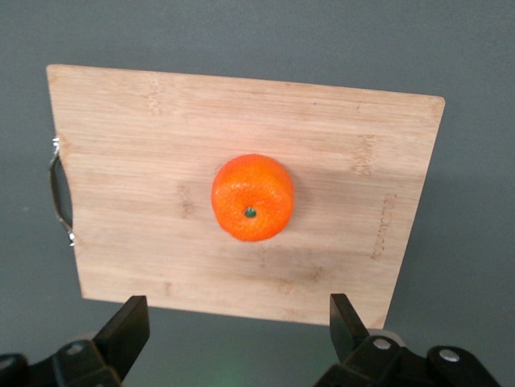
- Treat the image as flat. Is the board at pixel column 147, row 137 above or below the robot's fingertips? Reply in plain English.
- The board at pixel column 147, row 137 appears above the robot's fingertips in the image.
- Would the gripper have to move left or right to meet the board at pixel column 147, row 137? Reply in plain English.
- Left, that's it.
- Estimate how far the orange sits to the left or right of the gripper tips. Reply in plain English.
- Estimate: 0.5 cm to the right.
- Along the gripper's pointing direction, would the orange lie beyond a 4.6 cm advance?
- Yes
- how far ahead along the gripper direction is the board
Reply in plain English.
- About 11.9 cm along the axis.
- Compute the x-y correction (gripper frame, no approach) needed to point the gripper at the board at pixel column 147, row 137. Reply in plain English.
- It's 8.9 cm to the left and 10.4 cm up.
